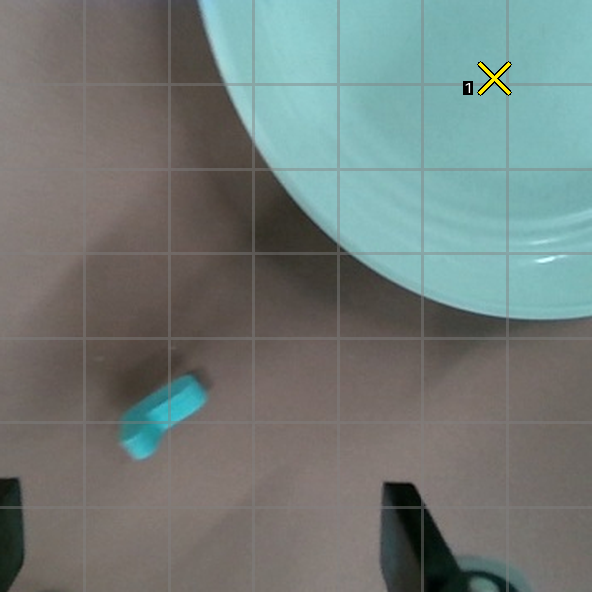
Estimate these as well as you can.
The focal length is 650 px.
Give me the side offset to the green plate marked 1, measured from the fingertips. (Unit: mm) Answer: Best guess: 77 mm right.
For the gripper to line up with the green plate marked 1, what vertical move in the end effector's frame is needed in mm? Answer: Around 108 mm up, I think.
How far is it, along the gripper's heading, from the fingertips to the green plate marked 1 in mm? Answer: The green plate marked 1: 21 mm.
